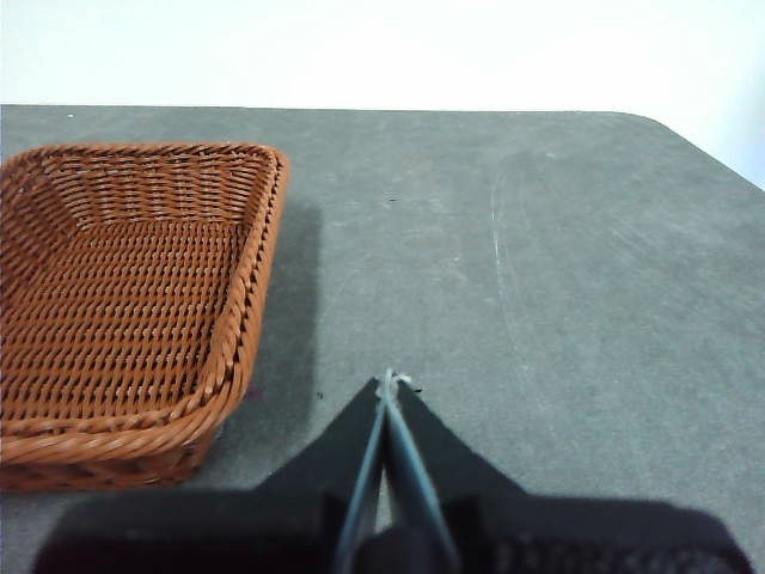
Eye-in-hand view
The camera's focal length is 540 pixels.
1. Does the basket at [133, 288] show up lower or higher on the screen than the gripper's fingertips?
higher
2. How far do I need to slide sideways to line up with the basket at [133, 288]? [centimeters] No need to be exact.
left 17 cm
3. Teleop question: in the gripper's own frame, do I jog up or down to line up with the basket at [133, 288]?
down
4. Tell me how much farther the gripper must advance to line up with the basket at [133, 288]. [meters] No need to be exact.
0.21 m
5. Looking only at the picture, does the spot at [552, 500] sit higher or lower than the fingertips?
lower
